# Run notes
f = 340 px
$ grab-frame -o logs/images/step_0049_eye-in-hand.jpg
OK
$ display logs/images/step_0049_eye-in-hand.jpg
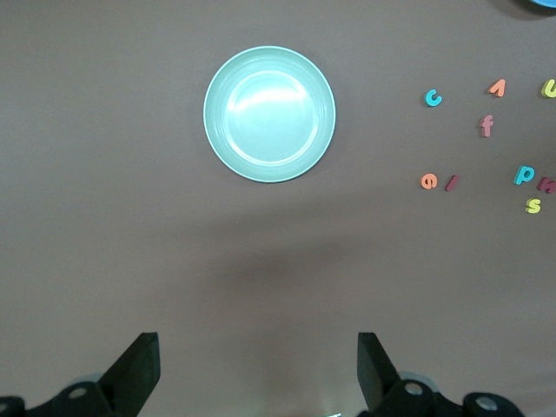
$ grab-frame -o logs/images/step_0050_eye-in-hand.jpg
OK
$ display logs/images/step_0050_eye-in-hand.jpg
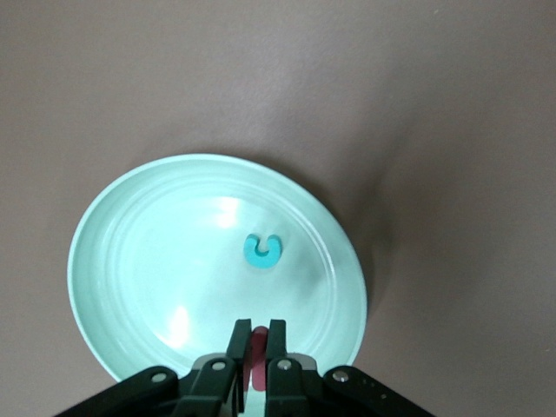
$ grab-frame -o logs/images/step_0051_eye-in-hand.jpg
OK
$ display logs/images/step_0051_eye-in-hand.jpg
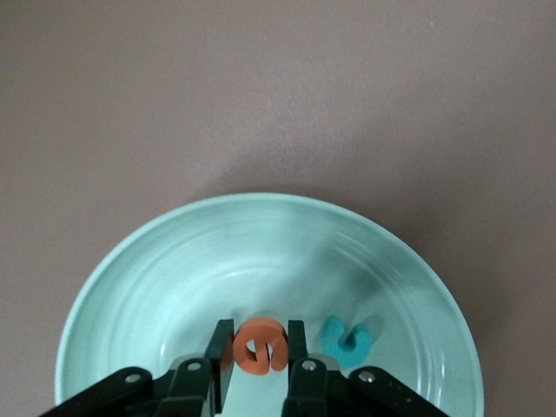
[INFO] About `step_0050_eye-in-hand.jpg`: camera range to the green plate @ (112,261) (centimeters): 23.4
